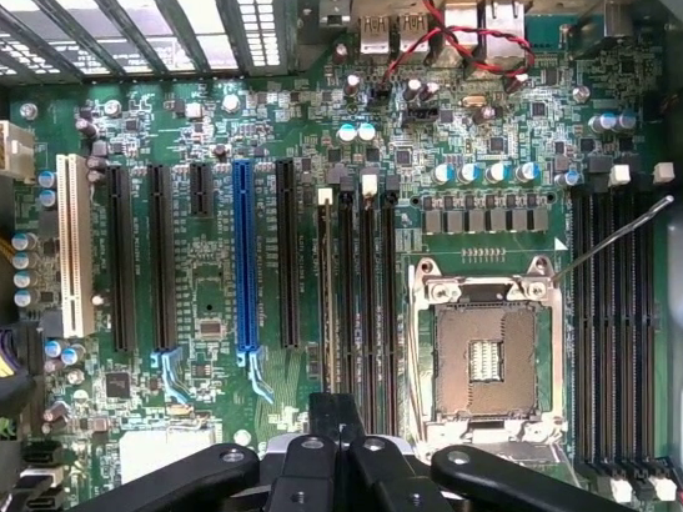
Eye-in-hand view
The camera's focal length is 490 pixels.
Input: Loading items starting from the right side of the image, is the empty processor socket at column 485, row 361 loaded after or before the ram at column 367, row 301?
Output: before
Input: If you stood where the camera is, facing the same way, which way, right or left, would you turn your head to look straight at the empty processor socket at column 485, row 361?
Output: right
Input: Would the horizontal pixel coordinate of the centre be smaller than that of the motherboard at column 207, row 239?
Output: no
